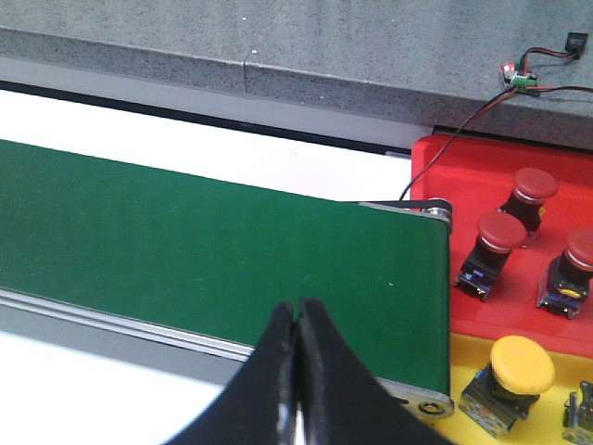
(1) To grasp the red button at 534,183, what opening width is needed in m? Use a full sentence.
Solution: A grasp on the red button at 534,183 requires a jaw opening of about 0.036 m.
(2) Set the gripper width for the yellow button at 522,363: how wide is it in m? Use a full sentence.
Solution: The width across the yellow button at 522,363 works out to 0.037 m.
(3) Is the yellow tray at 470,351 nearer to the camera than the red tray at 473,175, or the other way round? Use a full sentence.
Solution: Looking at the red tray at 473,175 and the yellow tray at 470,351, the camera sits closer to the yellow tray.
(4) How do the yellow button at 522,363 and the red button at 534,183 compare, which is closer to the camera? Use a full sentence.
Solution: The nearer to the camera, of the yellow button at 522,363 and the red button at 534,183, is the yellow button.
